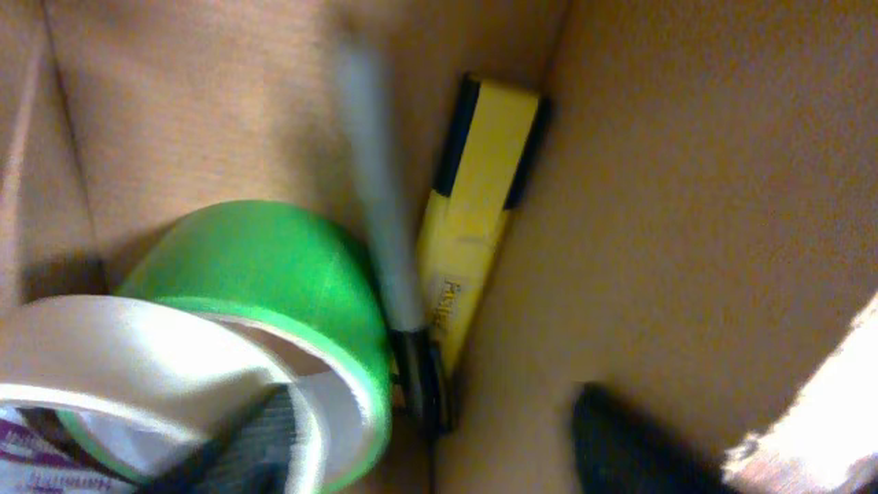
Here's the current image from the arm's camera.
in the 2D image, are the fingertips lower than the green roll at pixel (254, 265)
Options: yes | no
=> yes
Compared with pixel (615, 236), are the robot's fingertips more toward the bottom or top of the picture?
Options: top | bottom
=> bottom
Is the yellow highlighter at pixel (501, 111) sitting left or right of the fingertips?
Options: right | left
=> right
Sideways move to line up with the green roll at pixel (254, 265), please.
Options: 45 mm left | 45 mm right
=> 45 mm left
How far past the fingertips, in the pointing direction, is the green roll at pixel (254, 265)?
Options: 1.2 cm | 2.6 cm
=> 2.6 cm
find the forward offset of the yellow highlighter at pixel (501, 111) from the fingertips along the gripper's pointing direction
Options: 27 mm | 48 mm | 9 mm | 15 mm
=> 48 mm
